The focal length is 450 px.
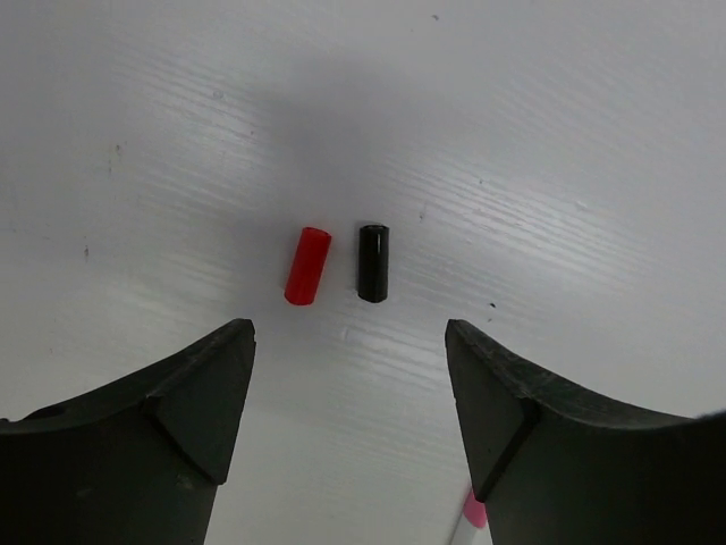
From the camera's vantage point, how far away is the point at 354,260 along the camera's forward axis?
18.5 cm

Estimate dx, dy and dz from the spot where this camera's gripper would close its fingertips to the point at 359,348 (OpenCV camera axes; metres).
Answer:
(0.003, 0.014, 0.048)

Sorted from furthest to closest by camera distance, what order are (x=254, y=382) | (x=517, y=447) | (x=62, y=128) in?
(x=254, y=382)
(x=62, y=128)
(x=517, y=447)

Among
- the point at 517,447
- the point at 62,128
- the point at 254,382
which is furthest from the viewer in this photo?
the point at 254,382

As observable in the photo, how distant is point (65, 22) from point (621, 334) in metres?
0.260

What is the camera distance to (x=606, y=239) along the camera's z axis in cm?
19.7

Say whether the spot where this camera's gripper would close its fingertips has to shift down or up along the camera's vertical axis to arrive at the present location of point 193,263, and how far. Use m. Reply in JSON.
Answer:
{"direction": "up", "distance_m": 0.022}

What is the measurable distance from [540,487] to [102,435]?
2.82 inches

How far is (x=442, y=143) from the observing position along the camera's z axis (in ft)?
0.575

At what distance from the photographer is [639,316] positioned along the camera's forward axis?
212 mm

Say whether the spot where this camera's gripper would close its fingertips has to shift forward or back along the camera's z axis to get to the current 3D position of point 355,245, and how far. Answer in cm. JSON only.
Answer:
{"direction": "forward", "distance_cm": 3.4}

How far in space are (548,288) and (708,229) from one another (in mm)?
80

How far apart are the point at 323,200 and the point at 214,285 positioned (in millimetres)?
56

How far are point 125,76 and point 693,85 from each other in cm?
22.2

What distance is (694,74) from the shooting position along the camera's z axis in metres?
0.180

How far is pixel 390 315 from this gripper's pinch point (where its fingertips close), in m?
0.048

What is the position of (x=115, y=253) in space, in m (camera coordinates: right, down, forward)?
(-0.098, -0.010, 0.171)

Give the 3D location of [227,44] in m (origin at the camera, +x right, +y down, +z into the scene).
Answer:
(-0.049, -0.082, 0.155)

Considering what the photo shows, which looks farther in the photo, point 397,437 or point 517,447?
point 397,437

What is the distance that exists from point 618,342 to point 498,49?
147 millimetres

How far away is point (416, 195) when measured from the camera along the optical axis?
180 millimetres

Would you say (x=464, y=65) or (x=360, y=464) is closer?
(x=464, y=65)

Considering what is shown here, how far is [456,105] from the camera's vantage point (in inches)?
6.76

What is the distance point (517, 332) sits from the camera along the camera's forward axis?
8.09 inches

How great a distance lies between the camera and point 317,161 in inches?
6.74

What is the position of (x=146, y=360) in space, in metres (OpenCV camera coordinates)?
(-0.093, 0.034, 0.186)

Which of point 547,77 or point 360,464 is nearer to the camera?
point 547,77
